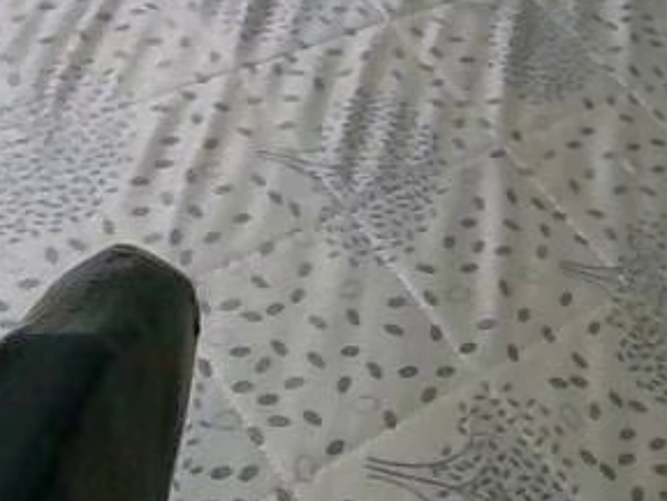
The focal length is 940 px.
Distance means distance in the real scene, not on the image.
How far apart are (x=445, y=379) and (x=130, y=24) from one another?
0.821 feet

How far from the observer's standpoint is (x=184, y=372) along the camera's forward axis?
99 mm

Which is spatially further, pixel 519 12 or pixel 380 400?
pixel 519 12

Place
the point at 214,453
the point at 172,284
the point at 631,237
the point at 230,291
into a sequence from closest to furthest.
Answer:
1. the point at 172,284
2. the point at 214,453
3. the point at 230,291
4. the point at 631,237

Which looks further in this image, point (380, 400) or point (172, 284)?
point (380, 400)

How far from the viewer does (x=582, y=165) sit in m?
0.504

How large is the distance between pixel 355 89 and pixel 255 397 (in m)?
0.187

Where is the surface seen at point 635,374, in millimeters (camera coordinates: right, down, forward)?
(145, 59, 438)

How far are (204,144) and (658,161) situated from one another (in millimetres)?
251

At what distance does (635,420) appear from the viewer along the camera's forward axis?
16.71 inches

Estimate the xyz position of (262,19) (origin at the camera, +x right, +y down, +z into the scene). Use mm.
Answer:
(-38, -126, 521)

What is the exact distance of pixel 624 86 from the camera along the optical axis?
543 mm

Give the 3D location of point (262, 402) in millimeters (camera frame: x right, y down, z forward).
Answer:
(-29, 64, 400)

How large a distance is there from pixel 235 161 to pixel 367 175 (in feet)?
0.216

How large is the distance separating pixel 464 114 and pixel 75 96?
0.201 metres

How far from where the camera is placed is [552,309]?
450mm

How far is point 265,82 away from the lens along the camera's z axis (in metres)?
0.496

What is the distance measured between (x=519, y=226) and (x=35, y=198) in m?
0.233

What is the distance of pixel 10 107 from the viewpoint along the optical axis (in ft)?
1.516

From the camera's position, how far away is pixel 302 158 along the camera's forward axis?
473 millimetres

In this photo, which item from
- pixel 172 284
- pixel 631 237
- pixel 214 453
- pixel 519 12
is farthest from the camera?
pixel 519 12

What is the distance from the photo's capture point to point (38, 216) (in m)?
0.432

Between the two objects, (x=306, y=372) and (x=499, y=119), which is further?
(x=499, y=119)
